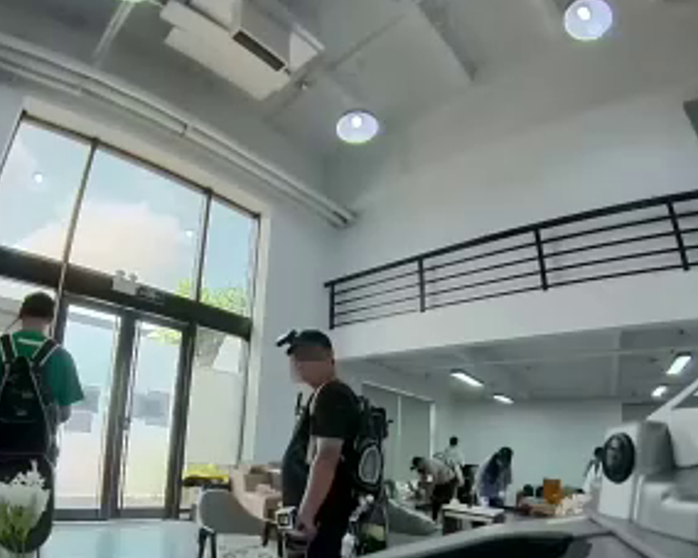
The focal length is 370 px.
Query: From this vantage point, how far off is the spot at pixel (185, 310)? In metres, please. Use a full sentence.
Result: Measured from the camera, the spot at pixel (185, 310) is 3.98 m away.
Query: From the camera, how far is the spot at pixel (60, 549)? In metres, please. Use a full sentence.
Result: From where the picture was taken, the spot at pixel (60, 549) is about 1.69 m away.
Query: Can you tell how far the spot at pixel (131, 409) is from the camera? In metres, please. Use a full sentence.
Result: Along the camera's viewing axis, the spot at pixel (131, 409) is 3.16 m out.
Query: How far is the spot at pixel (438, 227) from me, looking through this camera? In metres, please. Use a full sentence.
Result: From the lens, the spot at pixel (438, 227) is about 5.02 m away.
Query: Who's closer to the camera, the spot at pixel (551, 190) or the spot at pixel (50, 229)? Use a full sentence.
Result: Looking at the spot at pixel (551, 190) and the spot at pixel (50, 229), what sits nearer the lens is the spot at pixel (50, 229).
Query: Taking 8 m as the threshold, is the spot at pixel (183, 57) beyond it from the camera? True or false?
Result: False.
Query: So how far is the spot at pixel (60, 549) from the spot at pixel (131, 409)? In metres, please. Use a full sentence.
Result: The estimated distance from the spot at pixel (131, 409) to the spot at pixel (60, 549) is 1.63 m.
